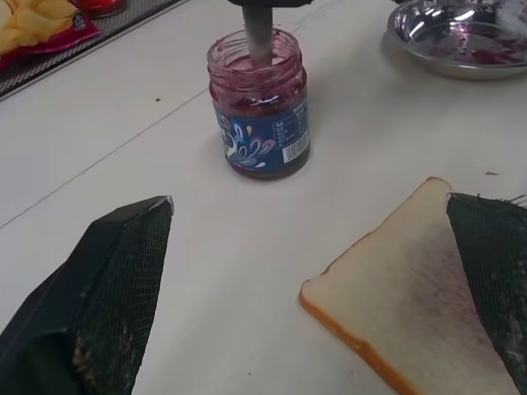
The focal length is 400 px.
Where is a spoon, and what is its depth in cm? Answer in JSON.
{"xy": [256, 35], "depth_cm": 21.8}
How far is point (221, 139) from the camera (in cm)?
29.0
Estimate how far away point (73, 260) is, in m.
0.066
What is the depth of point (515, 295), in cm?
7.4
